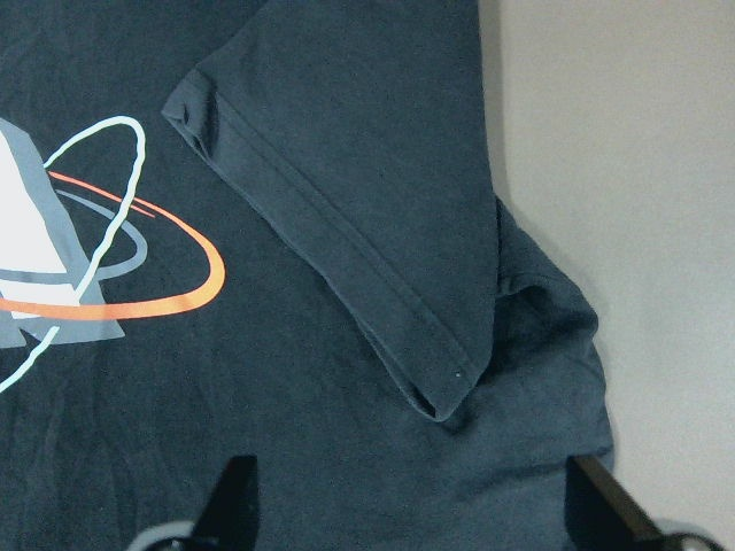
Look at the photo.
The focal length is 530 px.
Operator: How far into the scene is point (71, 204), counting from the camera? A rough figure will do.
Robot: Roughly 26 cm
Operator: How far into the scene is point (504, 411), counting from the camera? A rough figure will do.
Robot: Roughly 22 cm
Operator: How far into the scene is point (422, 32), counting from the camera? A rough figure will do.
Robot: Roughly 23 cm
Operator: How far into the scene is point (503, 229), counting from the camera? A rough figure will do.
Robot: Roughly 22 cm
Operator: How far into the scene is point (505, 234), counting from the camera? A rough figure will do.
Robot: Roughly 22 cm
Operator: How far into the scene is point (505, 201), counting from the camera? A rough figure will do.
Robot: Roughly 23 cm
